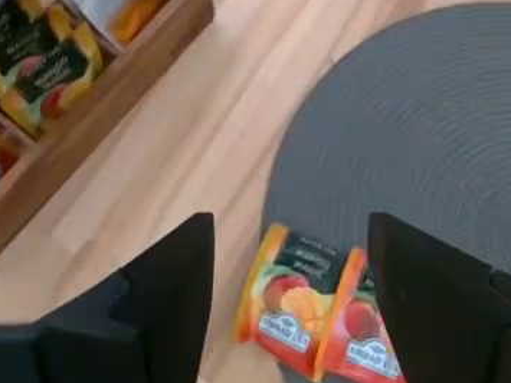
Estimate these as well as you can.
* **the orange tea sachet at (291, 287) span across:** 5.3 centimetres
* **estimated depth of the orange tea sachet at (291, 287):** 28.6 centimetres
